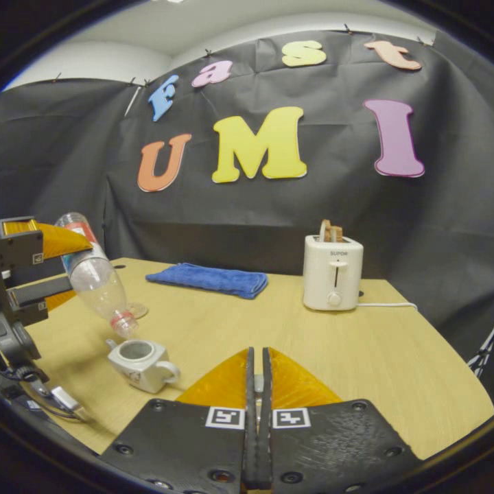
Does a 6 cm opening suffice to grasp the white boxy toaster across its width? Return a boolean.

false

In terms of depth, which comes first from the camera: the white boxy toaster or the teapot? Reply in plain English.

Between the white boxy toaster and the teapot, the one more in the foreground is the teapot.

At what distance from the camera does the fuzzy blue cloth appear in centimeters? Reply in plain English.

The estimated depth of the fuzzy blue cloth from the camera is 61.6 cm.

